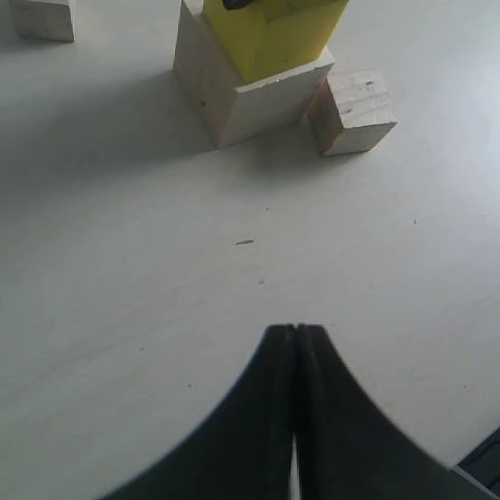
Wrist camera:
To get the large cube at <238, 109> sliding away from the small wood cube at <351, 111>, which side of it do I hit, left or right, camera view?
right
From the viewpoint of someone looking back toward the camera, is the small wood cube at <351, 111> right of the large cube at <238, 109>?
no
